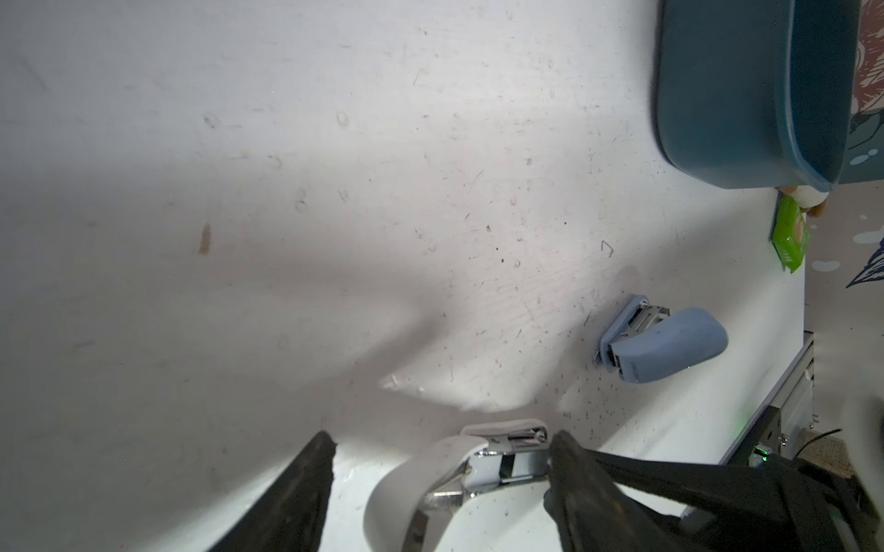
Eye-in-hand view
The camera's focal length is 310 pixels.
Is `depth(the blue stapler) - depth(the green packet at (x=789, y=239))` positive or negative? negative
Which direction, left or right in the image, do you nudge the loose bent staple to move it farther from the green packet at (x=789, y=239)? left
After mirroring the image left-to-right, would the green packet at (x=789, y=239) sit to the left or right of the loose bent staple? left
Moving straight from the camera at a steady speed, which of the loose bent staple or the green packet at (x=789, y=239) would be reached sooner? the loose bent staple
